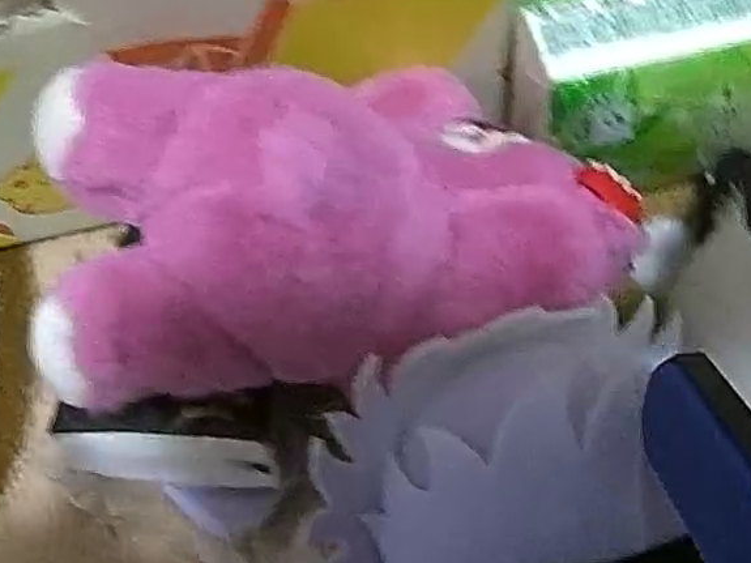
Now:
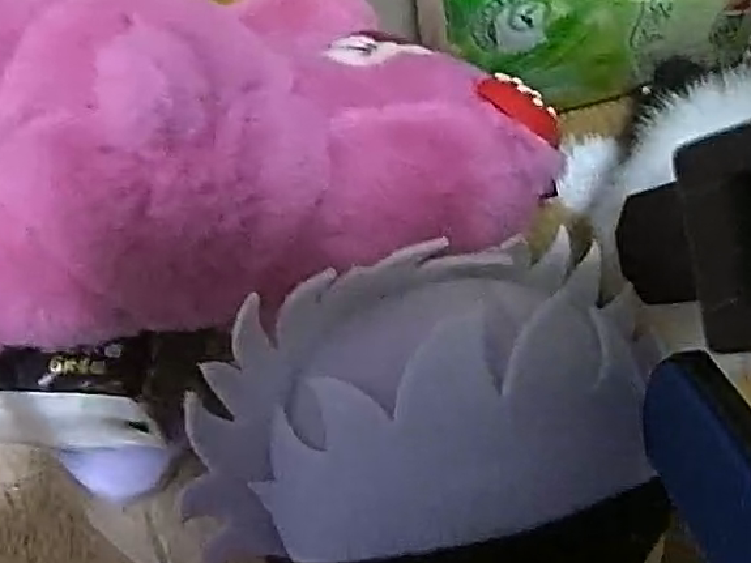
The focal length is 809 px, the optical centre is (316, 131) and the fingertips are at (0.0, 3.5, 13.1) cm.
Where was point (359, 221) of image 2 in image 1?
[472, 289]
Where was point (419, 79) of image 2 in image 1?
[527, 165]
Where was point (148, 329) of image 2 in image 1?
[279, 381]
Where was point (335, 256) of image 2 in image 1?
[448, 320]
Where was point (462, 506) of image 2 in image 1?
[544, 541]
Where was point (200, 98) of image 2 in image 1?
[351, 178]
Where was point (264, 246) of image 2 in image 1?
[390, 309]
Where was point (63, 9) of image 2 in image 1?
[220, 91]
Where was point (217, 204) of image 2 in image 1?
[361, 271]
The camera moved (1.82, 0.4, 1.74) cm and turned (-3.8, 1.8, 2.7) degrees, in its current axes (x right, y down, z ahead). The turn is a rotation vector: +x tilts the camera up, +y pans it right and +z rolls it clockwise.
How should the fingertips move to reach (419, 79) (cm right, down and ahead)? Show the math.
In image 1: (527, 165)
Lens distortion: small
Without the rotation = (527, 165) rotated by (3.8, -1.8, -2.7) degrees = (500, 102)
Shift in x = 500 - 419 = 81 px
Pixels from centre = 500 - 316 = 184 px
Depth = (focal length × move right - pixels from centre × move ahead) / shift = (809 × 1.82 - 184 × 1.74) / 81 = (1472.38 - 320.16) / 81 = 1152.22 / 81 = 14.2 cm
Right of the camera = (x - centre x) × depth / focal length = (419 - 316) × 14.2 / 809 = 1.8 cm
Down from the camera = (y - centre y) × depth / focal length = (79 - 131) × 14.2 / 809 = -0.9 cm
From the fingertips = (right, down, depth) - fingertips = (1.8, -0.9, 14.2) - (0.0, 3.5, 13.1) = (1.8, -4.4, 1.1) cm
If I closed now, would that point be between the fingertips? no
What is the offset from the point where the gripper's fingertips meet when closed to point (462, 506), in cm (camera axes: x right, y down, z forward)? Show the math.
In image 1: (544, 541)
Lens distortion: too large to triangulate
Estimated depth ≈ 9.4 cm
Right of the camera ≈ 1.9 cm
Down from the camera ≈ 4.8 cm
From the fingertips = (right, down, depth) - fingertips = (1.9, 4.8, 9.4) - (0.0, 3.5, 13.1) = (1.9, 1.3, -3.7) cm
If I closed now, would that point be between the fingertips? maybe
